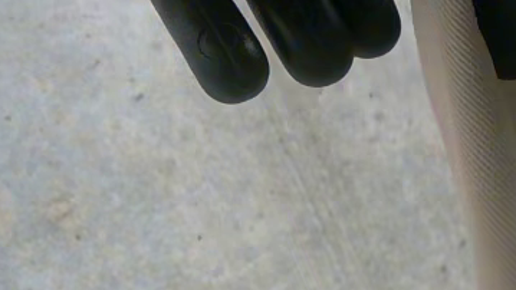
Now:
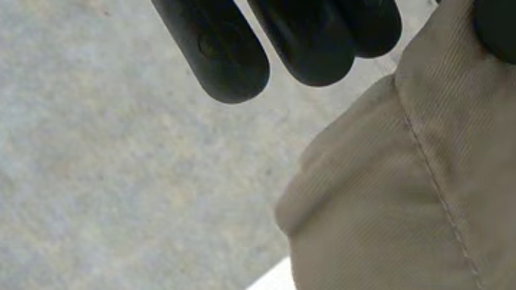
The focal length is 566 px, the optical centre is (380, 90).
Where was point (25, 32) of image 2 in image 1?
out of view
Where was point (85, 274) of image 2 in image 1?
out of view
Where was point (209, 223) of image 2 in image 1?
out of view
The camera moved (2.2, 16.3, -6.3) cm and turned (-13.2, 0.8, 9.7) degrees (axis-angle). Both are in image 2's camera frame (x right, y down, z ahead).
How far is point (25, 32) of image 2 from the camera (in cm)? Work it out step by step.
Match in image 1: out of view, so can't triangulate
Depth ≈ 65.2 cm
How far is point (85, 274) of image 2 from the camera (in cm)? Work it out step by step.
Match in image 1: out of view, so can't triangulate
Depth ≈ 66.6 cm
